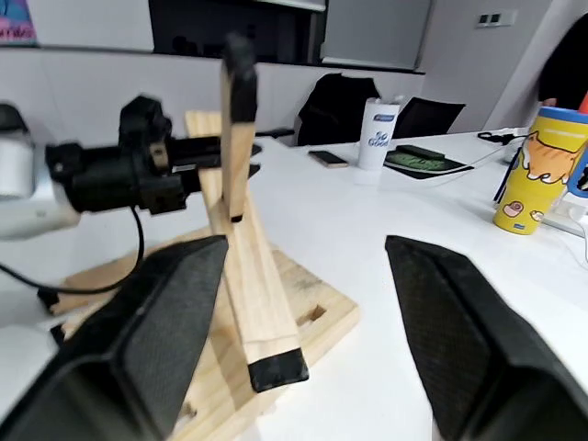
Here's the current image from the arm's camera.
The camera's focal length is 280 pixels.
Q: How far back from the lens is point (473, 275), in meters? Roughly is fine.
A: It's about 0.07 meters away.
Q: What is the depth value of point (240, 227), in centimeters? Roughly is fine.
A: Its depth is about 21 centimeters.
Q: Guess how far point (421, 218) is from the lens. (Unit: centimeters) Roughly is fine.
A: Depth: 53 centimeters.
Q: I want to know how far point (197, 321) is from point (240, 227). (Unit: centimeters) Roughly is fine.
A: approx 13 centimeters
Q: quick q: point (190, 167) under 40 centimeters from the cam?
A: yes
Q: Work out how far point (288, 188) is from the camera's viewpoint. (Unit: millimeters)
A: Looks like 601 millimeters.
